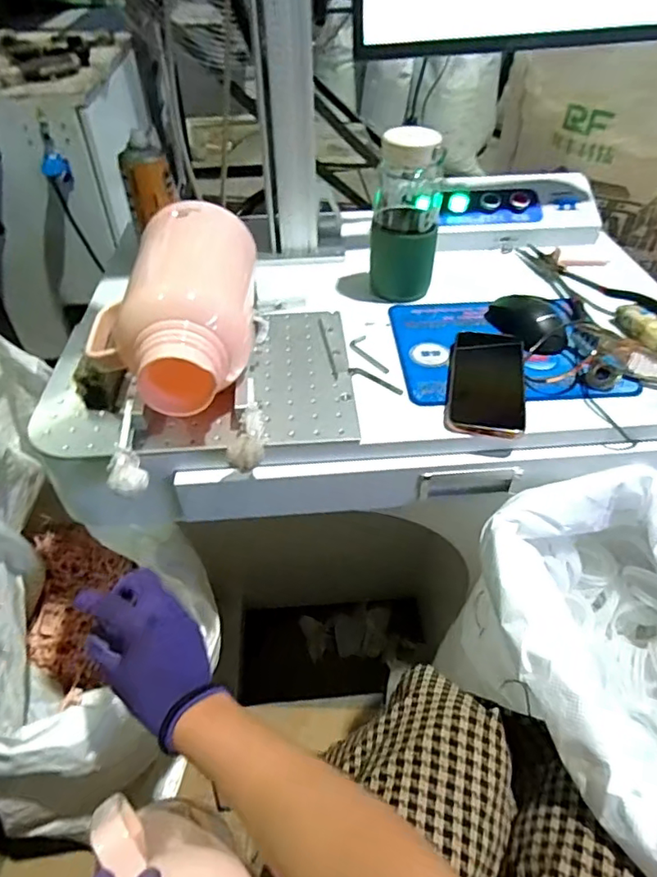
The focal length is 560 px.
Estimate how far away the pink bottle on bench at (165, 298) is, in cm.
58.1
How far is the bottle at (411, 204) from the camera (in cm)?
70.8
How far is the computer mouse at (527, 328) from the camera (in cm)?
70.2
